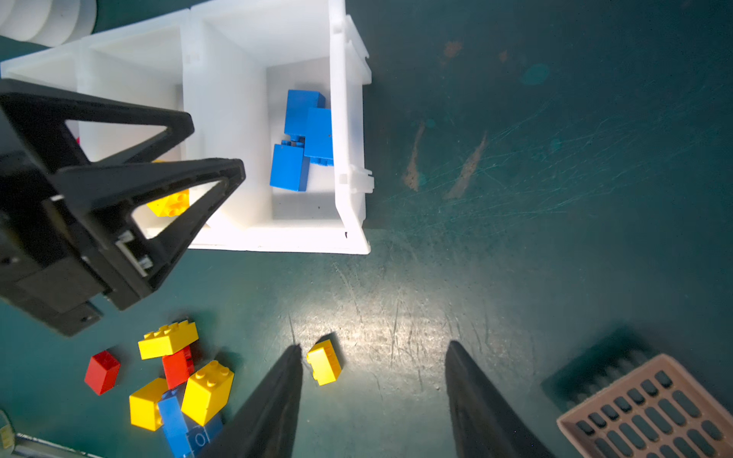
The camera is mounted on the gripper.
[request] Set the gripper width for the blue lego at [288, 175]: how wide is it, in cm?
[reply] Probably around 3.5cm.
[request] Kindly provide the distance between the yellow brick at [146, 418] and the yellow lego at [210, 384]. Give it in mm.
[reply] Just about 100mm.
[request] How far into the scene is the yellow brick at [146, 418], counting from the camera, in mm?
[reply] 291mm or so.
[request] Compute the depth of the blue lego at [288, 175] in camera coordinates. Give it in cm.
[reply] The depth is 24.4cm.
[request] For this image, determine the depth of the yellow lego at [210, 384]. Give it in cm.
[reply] The depth is 27.0cm.
